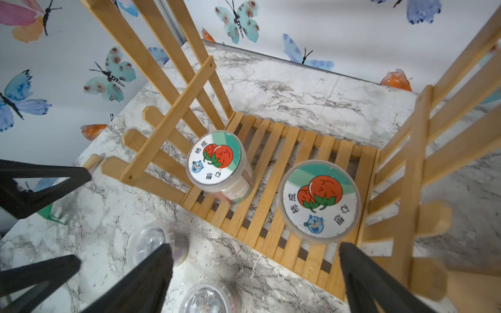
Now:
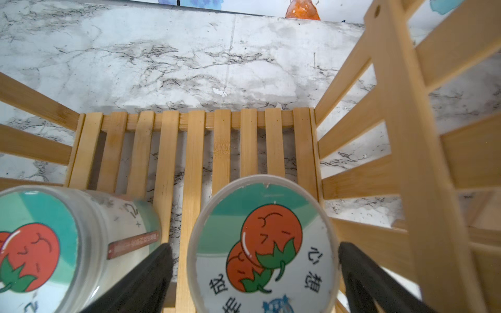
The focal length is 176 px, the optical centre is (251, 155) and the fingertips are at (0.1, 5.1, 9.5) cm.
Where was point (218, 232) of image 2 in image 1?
[299, 177]
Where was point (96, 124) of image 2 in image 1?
[239, 119]
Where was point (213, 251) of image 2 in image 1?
[294, 183]
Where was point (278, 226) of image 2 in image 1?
[330, 188]
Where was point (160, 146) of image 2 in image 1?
[267, 142]
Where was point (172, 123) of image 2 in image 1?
[278, 130]
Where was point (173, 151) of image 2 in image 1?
[273, 146]
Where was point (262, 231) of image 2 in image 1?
[321, 186]
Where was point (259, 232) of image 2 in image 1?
[319, 186]
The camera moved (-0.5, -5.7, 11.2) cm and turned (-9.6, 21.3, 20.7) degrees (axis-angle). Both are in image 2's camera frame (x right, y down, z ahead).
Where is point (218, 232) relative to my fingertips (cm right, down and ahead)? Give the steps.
Match in image 1: (299, 177)
Lens distortion: small
Without the rotation = (299, 177) rotated by (9.6, -21.3, -20.7) degrees = (233, 141)
Parallax in y = 141 − 232 = -91 px
Pixels from centre = 141 − 155 = -14 px
Depth = (focal length × move down − pixels from centre × move ahead) ÷ parallax = (176 × (-5.7) − (-14) × 11.2) ÷ (-91) = (-1003.2 − (-156.8)) ÷ (-91) = -846.4 ÷ (-91) = 9.3 cm
Right of the camera ≈ -1.7 cm
Down from the camera ≈ 3.8 cm
From the fingertips = (right, down, depth) − fingertips = (-1.7, 3.8, 9.3) − (0.1, 5.1, 9.5) = (-1.8, -1.3, -0.2) cm
Is that point where the fingertips would close? maybe
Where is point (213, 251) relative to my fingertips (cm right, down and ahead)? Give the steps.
Match in image 1: (294, 183)
Lens distortion: small
Without the rotation = (294, 183) rotated by (9.6, -21.3, -20.7) degrees = (230, 148)
Parallax in y = 148 − 251 = -103 px
Pixels from centre = 148 − 155 = -7 px
Depth = (focal length × move down − pixels from centre × move ahead) ÷ parallax = (176 × (-5.7) − (-7) × 11.2) ÷ (-103) = (-1003.2 − (-78.4)) ÷ (-103) = -924.8 ÷ (-103) = 9.0 cm
Right of the camera ≈ -1.9 cm
Down from the camera ≈ 4.6 cm
From the fingertips = (right, down, depth) − fingertips = (-1.9, 4.6, 9.0) − (0.1, 5.1, 9.5) = (-2.0, -0.5, -0.5) cm
Is that point where the fingertips would close? maybe
